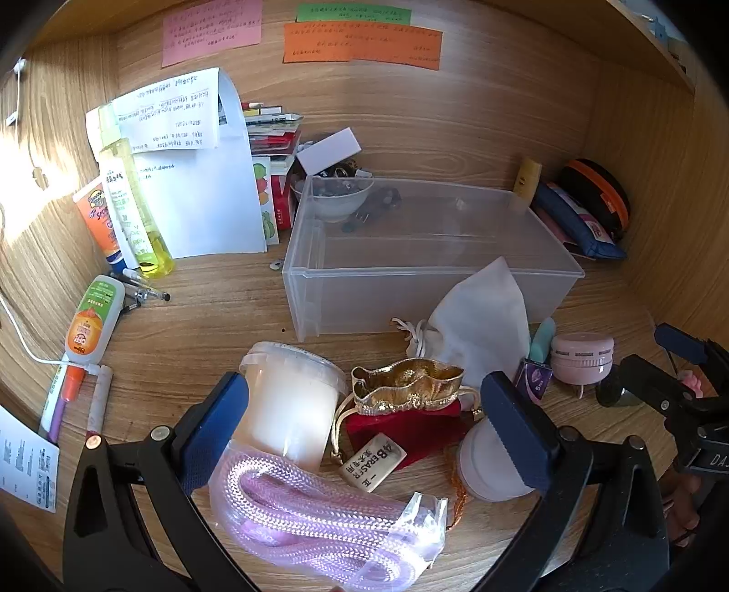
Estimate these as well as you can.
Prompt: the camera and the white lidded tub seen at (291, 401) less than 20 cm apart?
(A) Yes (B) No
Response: (A) Yes

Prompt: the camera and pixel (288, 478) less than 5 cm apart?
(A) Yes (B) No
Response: (B) No

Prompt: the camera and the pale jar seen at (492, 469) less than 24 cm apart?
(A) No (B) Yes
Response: (B) Yes

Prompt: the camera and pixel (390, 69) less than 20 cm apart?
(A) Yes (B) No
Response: (B) No

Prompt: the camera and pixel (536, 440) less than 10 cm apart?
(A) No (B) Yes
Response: (B) Yes

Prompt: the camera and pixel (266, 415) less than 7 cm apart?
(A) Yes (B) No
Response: (B) No

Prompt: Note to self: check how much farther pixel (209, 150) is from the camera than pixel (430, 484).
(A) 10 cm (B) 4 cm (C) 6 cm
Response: (C) 6 cm

